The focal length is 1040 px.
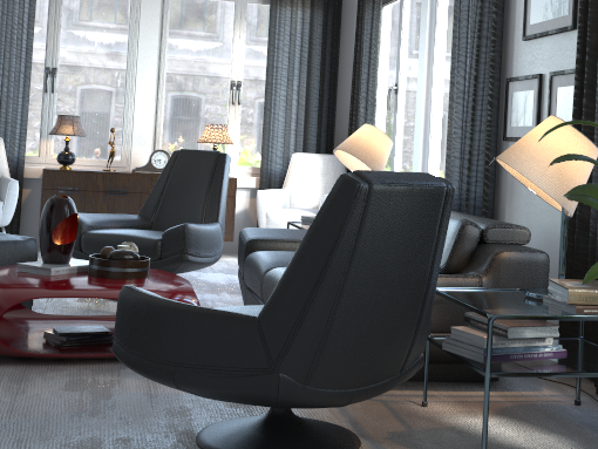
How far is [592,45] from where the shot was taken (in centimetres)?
412

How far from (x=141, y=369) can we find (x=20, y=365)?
1.27 m

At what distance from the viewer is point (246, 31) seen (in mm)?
8329

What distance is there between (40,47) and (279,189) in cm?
213

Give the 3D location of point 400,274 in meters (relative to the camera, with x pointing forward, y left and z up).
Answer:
(2.75, -0.27, -0.13)

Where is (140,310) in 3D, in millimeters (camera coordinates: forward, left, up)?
(2943, 434, -231)

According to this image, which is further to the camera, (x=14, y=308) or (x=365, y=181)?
(x=14, y=308)

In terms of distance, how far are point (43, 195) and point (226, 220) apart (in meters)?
1.33

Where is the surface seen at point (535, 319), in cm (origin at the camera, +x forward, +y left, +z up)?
(305, -69, -28)

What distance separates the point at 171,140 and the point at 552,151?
5308 millimetres

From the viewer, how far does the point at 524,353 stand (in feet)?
10.5

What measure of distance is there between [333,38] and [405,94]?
1209 mm

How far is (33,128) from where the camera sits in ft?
26.6

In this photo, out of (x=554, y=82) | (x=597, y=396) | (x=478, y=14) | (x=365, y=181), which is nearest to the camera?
(x=365, y=181)

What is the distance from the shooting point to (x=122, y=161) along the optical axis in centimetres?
821

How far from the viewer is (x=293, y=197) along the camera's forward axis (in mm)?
8224

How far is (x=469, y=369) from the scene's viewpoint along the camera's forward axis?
4.02m

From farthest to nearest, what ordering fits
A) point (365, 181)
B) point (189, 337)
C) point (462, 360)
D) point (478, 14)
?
point (478, 14) > point (462, 360) > point (189, 337) > point (365, 181)

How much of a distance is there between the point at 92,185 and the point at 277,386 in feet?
17.2

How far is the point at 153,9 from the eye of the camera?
815 cm

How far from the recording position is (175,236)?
540 cm

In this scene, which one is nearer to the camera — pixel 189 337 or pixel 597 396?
pixel 189 337

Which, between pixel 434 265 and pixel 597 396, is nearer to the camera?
pixel 434 265
